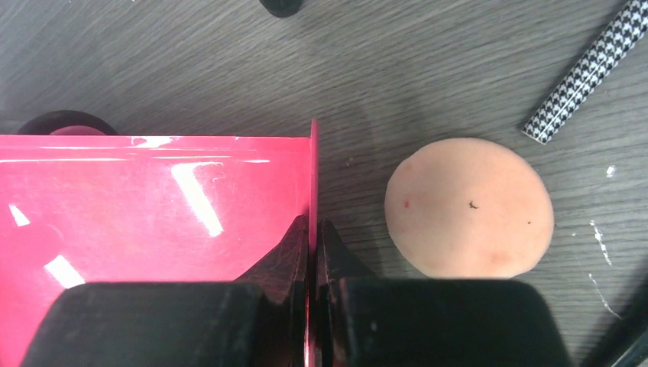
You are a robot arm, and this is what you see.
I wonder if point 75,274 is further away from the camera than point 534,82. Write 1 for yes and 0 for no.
1
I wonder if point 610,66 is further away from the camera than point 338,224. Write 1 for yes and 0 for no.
0
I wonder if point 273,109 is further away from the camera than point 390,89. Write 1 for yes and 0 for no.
1
